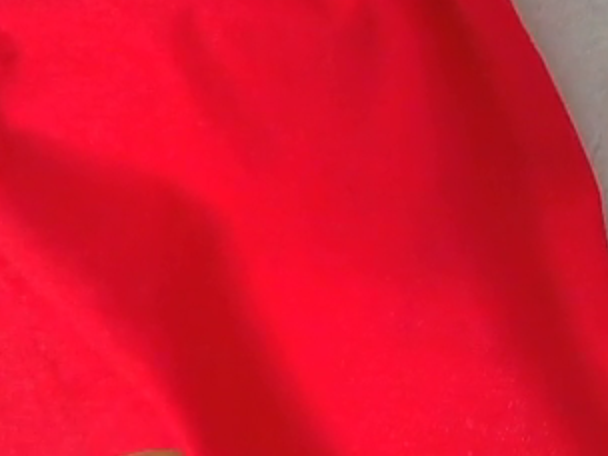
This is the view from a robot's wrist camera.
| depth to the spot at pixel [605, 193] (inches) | 5.6 |
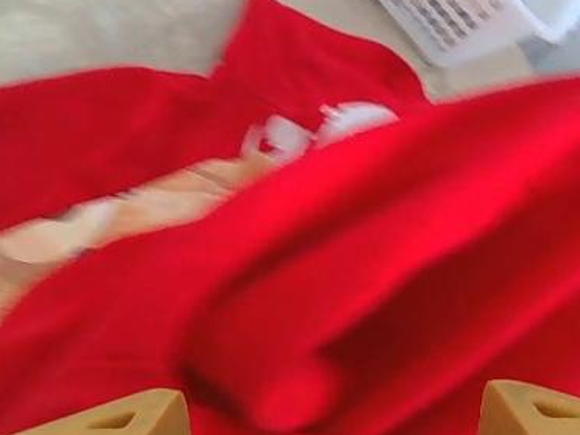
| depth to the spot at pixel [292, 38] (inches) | 15.7 |
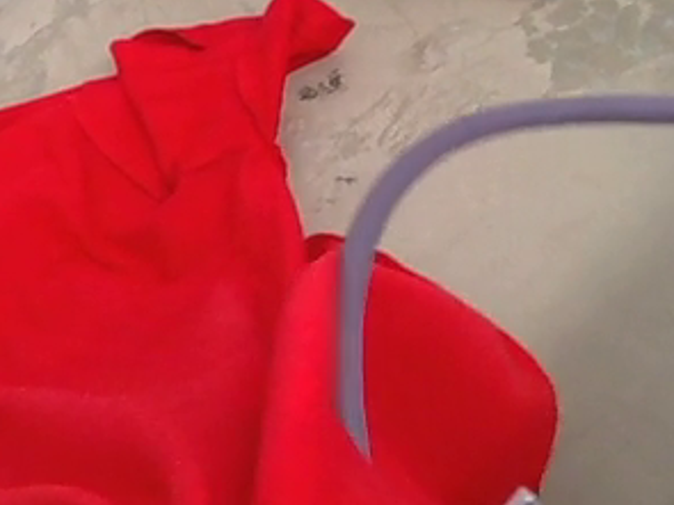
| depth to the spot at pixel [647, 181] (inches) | 19.3 |
